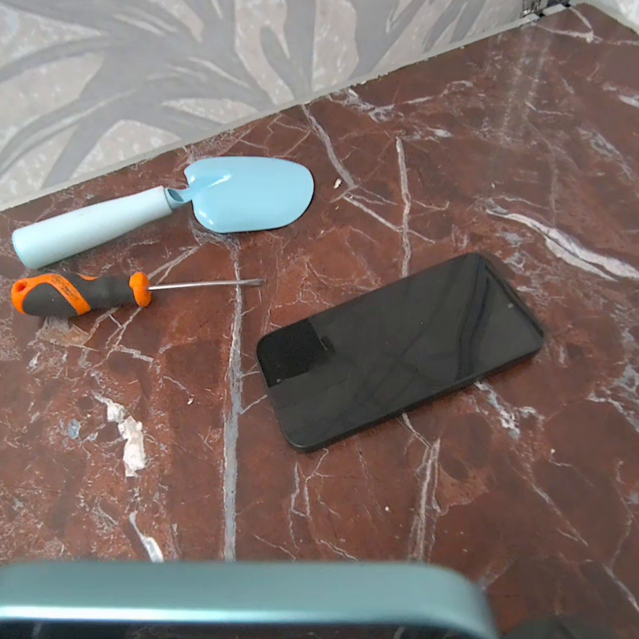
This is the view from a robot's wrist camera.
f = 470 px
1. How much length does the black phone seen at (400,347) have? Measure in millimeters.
147 mm
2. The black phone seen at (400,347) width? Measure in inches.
2.8 in
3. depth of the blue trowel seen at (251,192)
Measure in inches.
12.5 in
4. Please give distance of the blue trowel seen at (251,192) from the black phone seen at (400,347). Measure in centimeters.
14.8 cm
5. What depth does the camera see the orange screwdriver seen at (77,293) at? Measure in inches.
11.0 in
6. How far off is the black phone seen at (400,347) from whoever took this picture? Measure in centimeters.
25.3 cm
